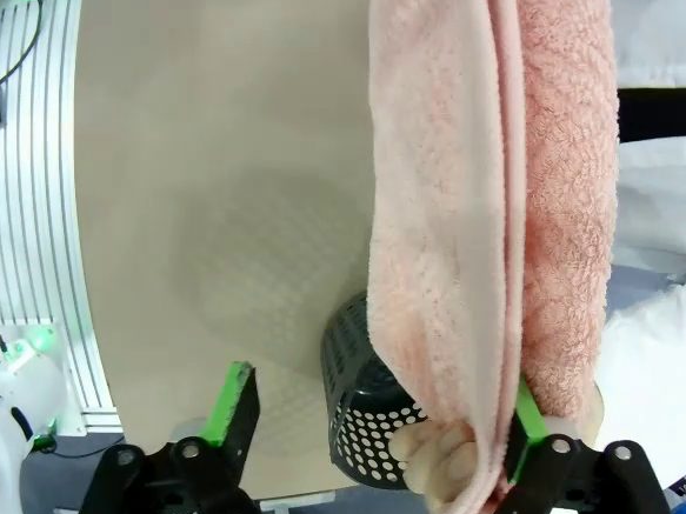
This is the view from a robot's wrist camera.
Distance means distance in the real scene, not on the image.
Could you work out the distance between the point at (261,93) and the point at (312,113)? 7.2cm.
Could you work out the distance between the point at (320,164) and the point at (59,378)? 61.2cm.
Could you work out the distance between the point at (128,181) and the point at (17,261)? 33.9cm.
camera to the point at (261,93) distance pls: 51.5cm.
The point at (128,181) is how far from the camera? 50.2cm.
